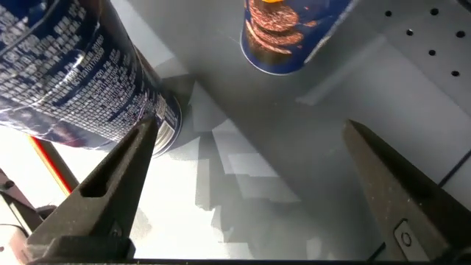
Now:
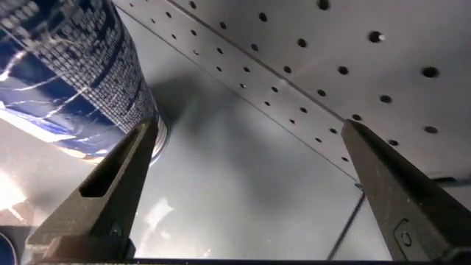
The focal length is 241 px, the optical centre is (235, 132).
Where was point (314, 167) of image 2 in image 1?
[429, 82]
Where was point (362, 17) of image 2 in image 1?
out of view
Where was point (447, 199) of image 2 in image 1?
on the gripper
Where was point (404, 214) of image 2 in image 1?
on the gripper
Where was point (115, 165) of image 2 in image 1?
on the gripper
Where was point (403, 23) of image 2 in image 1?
out of view
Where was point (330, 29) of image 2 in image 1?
out of view
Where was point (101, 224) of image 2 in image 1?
on the gripper
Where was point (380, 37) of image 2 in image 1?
out of view
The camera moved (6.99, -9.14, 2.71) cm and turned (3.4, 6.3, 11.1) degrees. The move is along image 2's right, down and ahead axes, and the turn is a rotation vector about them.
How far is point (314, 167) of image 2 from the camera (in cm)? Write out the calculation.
Match in image 1: (429, 82)
Lens distortion: small
With the camera's turn undone = (429, 82) rotated by (-3.4, -6.3, -11.1) degrees = (376, 69)
Disparity in y = 69 - 167 = -98 px
Pixels from centre = 69 - 132 = -63 px
Depth = (focal length * move down - pixels from centre * move ahead) / disparity = (241 * (-9.14) - (-63) * 2.71) / (-98) = (-2202.74 - (-170.73)) / (-98) = -2032.01 / (-98) = 20.7 cm
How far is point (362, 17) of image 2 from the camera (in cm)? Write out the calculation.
Match in image 1: out of view, so can't triangulate
Depth ~ 9.1 cm
